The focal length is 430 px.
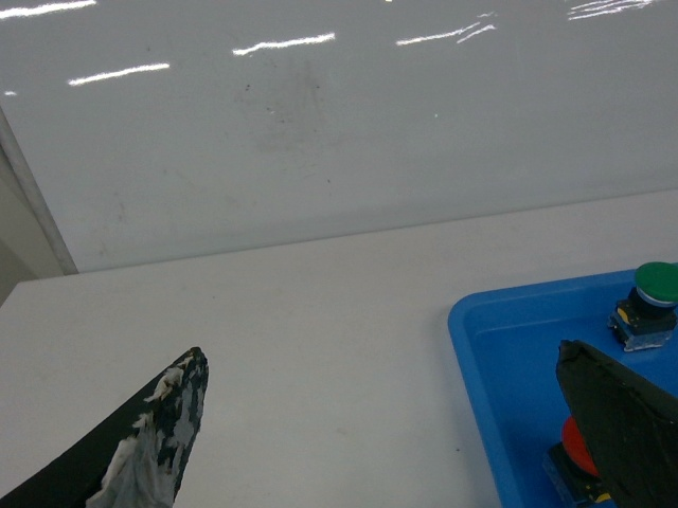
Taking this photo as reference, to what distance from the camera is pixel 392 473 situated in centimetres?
31.2

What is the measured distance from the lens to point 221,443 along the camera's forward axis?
1.148 feet

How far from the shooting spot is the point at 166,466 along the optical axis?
81 mm

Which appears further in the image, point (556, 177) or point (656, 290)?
point (556, 177)

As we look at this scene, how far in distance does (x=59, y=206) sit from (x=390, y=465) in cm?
49.2

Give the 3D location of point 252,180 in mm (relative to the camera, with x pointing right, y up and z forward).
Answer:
(-115, 100, 512)

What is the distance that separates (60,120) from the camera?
1.563ft

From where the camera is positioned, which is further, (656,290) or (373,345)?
(373,345)

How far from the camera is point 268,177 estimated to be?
51.0cm

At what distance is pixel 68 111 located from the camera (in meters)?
0.47

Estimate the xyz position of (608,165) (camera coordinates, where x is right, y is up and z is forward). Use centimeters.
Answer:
(31.0, 11.8, 50.7)

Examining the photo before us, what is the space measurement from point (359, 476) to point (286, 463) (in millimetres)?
59

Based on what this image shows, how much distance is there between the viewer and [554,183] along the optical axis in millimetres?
517

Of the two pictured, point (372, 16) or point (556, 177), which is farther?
point (556, 177)

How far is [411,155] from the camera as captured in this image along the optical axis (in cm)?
49.9

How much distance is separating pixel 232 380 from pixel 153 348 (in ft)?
0.34

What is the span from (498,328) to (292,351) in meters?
0.19
